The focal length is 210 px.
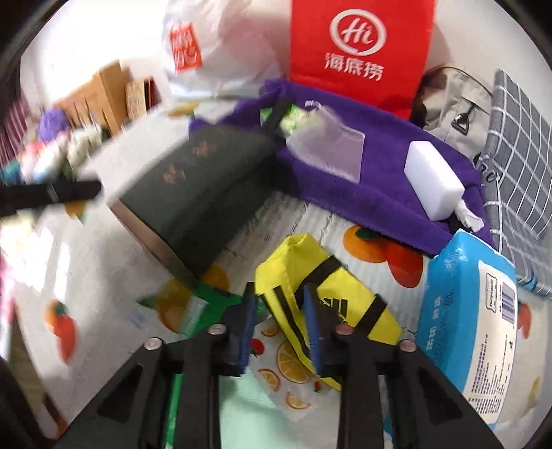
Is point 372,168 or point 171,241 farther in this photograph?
point 372,168

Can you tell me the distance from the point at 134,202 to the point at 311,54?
34.8cm

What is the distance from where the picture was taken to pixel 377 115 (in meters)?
0.267

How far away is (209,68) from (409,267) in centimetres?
40.2

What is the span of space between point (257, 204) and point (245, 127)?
12.8 centimetres

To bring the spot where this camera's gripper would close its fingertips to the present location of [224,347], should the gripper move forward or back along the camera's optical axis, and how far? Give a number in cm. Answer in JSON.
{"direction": "back", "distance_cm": 5.9}

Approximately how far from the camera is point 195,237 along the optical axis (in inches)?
4.87

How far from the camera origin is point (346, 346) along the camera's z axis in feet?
0.228

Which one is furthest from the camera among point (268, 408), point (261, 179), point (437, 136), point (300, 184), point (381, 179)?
point (437, 136)

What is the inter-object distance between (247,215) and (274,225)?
2.6cm

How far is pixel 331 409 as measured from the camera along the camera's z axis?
0.350 feet

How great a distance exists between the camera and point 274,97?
27.6 cm

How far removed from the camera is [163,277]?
6.15 inches

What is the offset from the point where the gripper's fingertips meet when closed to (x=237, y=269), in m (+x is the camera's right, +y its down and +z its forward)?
(-0.035, -0.009, 0.035)

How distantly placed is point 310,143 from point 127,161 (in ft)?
0.862

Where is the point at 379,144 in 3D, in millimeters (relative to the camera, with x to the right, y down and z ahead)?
(141, -129, 259)

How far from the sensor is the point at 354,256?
0.171m

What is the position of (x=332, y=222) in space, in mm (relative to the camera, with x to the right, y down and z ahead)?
(46, -11, 188)

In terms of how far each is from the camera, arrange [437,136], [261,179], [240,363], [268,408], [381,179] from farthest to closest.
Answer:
1. [437,136]
2. [381,179]
3. [261,179]
4. [268,408]
5. [240,363]

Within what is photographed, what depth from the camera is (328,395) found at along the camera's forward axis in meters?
0.113

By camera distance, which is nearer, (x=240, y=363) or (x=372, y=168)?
(x=240, y=363)

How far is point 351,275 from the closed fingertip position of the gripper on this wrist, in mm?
49

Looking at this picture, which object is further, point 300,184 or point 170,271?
point 300,184

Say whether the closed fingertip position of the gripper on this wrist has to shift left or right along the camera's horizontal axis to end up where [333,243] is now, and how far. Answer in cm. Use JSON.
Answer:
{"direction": "right", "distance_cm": 4.4}

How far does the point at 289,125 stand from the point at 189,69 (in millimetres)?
238

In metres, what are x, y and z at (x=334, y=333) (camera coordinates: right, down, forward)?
(0.021, 0.039, 0.076)

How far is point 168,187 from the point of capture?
12.5cm
